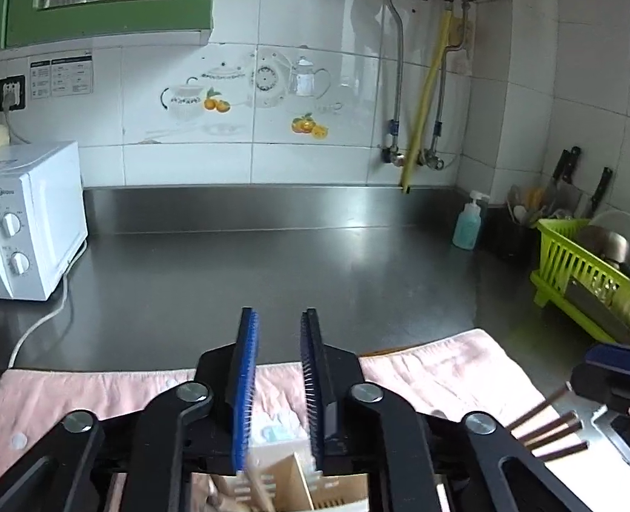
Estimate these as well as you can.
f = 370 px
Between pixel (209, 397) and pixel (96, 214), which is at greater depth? pixel (96, 214)
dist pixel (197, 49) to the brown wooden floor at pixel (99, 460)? no brown wooden floor visible
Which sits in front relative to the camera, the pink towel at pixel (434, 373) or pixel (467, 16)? the pink towel at pixel (434, 373)
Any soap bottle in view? yep
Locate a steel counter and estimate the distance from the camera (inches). (276, 270), 31.8 inches
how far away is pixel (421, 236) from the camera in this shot roughly 42.0 inches
